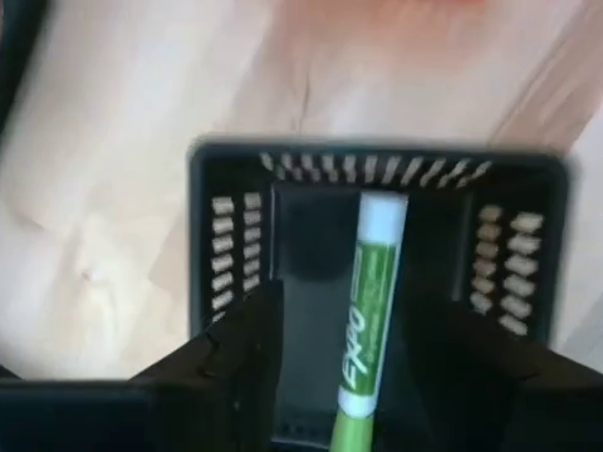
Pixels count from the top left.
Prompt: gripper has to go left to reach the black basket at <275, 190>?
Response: yes

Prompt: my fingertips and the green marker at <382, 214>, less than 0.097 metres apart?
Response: yes

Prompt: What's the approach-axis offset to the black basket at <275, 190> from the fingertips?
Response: Around 76 millimetres to go.

